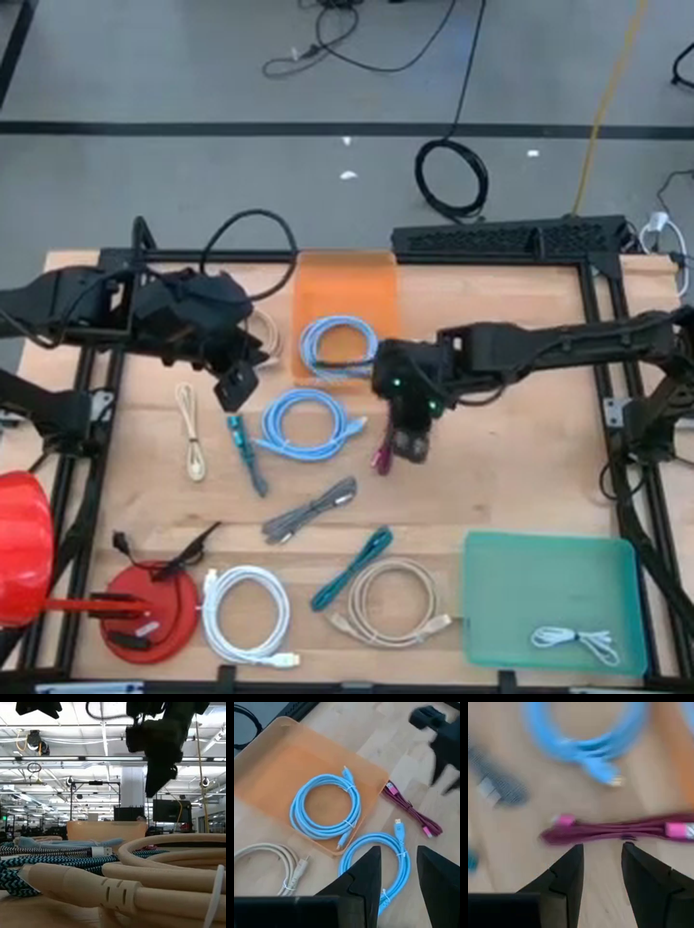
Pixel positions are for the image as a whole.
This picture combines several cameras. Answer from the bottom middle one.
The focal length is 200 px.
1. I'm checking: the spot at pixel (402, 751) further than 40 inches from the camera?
no
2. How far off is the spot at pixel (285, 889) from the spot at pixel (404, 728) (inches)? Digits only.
18.2
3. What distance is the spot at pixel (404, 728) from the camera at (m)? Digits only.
0.515
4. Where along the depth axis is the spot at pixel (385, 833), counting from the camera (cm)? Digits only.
39.9
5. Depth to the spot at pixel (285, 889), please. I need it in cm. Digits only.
36.2
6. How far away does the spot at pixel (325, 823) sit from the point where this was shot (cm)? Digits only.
41.8
